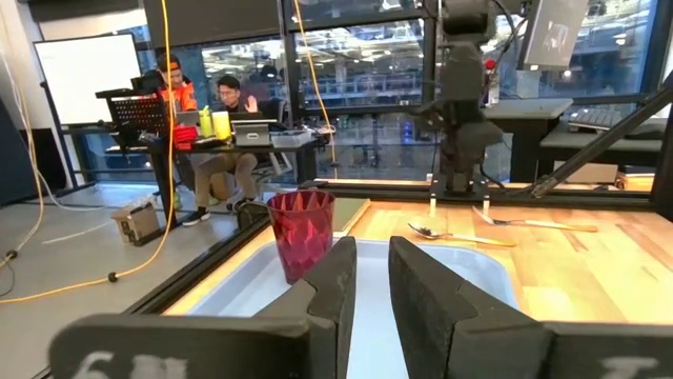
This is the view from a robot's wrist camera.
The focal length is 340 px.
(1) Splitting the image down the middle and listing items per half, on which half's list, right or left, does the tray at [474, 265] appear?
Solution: Right
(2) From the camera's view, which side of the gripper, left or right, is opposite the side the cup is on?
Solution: Right
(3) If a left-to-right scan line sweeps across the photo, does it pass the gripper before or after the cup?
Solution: After
